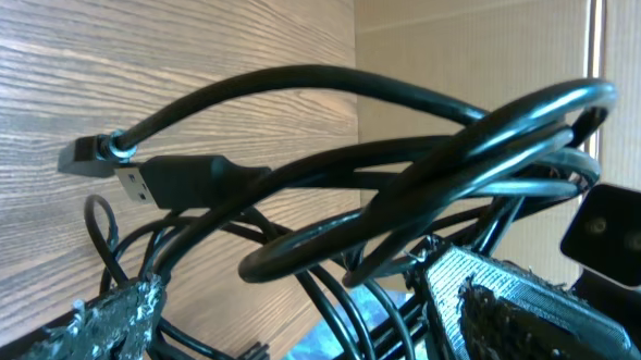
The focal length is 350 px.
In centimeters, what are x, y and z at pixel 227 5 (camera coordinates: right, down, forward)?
(-11.8, -22.1, 44.0)

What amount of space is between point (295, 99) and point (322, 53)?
5.43 inches

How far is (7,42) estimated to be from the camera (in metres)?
0.245

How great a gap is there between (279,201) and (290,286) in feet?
0.478

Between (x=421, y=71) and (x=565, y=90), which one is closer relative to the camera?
(x=565, y=90)

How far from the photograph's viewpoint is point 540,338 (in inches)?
2.62

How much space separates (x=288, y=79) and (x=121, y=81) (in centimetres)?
30.7

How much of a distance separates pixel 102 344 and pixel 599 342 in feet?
0.525

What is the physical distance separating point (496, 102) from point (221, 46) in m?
0.526

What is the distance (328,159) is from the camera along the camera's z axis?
78 millimetres

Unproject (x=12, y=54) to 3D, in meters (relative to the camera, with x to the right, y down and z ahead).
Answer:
(-0.224, -0.091, 0.247)

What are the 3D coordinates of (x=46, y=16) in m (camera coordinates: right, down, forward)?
(-0.214, -0.127, 0.265)

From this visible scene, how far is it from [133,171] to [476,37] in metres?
0.738

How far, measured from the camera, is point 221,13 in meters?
0.431

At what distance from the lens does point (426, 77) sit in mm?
739

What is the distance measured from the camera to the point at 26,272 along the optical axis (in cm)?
25.9

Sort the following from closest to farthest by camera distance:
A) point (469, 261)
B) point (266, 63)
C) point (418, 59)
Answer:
point (469, 261)
point (266, 63)
point (418, 59)

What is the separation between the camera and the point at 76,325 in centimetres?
6.6

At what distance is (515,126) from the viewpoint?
0.064 m

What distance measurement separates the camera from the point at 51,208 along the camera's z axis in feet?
0.895

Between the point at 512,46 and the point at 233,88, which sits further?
the point at 512,46

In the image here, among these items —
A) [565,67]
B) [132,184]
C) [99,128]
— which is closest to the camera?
[132,184]

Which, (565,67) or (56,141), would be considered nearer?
(56,141)
